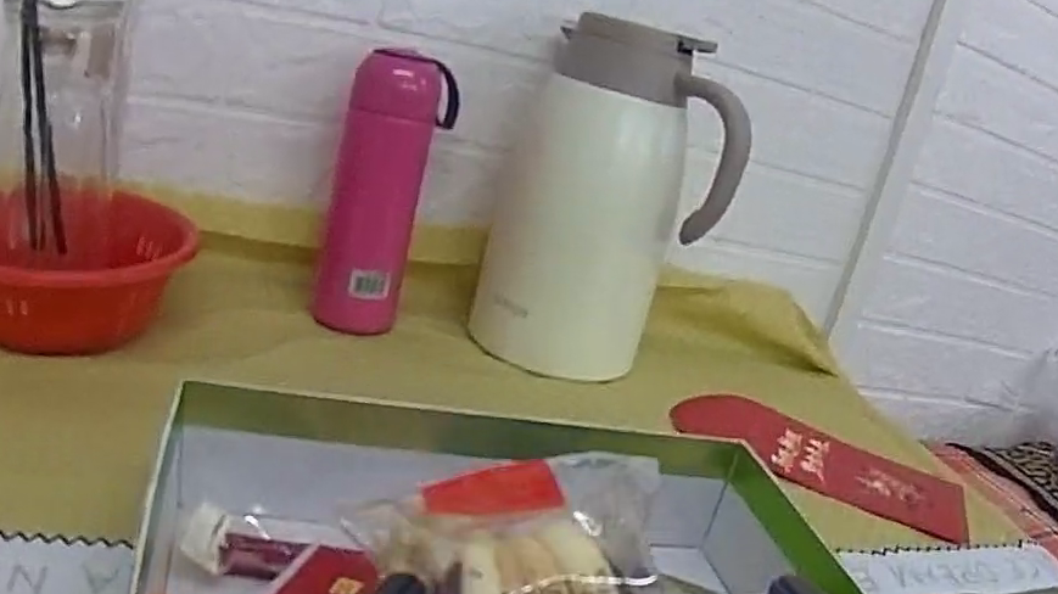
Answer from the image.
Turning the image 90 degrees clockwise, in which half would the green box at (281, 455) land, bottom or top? top
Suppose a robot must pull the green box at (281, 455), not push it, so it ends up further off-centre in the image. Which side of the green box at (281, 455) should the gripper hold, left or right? left
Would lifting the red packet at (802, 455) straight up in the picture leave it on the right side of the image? yes
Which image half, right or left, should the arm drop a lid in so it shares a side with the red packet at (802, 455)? right
